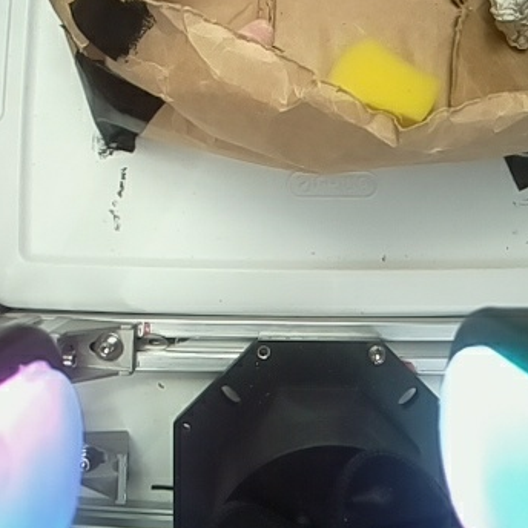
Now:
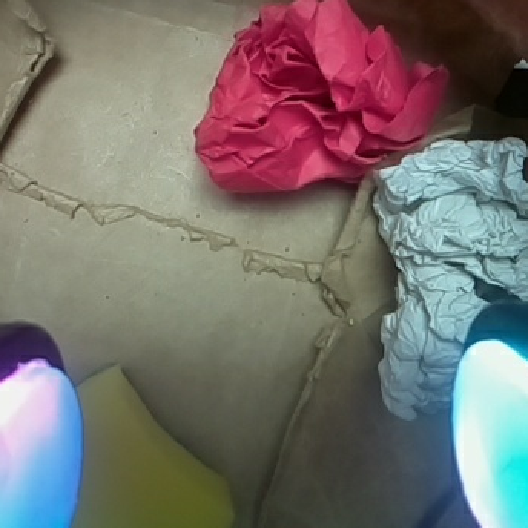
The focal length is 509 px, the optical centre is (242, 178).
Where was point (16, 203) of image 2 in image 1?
out of view
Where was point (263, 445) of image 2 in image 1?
[442, 79]
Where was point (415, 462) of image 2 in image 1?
[525, 68]
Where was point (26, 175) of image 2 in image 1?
out of view
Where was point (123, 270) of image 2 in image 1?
[348, 10]
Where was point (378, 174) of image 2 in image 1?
out of view
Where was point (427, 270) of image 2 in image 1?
out of view
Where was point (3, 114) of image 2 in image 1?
out of view
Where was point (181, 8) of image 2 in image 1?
out of view
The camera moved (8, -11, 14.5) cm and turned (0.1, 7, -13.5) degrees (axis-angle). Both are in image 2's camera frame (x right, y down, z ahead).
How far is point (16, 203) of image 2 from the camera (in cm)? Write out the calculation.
Match in image 1: out of view, so can't triangulate
Depth by eye ≈ 14.7 cm
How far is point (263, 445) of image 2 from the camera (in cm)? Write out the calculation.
Match in image 1: (442, 79)
Lens distortion: too large to triangulate
Depth by eye ≈ 14.7 cm
